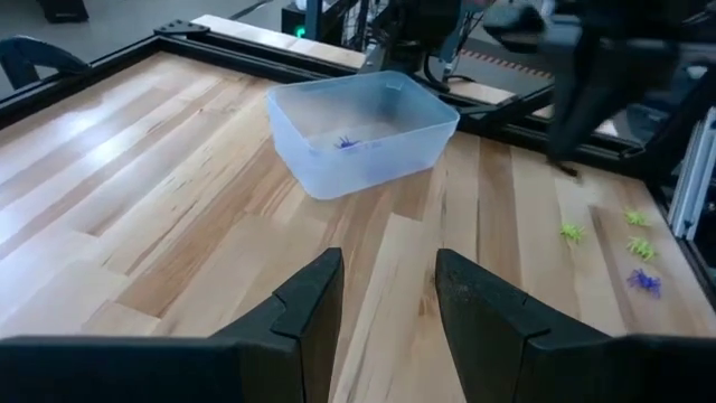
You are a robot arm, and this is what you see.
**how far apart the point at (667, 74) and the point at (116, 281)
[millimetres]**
400 millimetres.

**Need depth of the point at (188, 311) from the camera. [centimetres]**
26.3 centimetres.

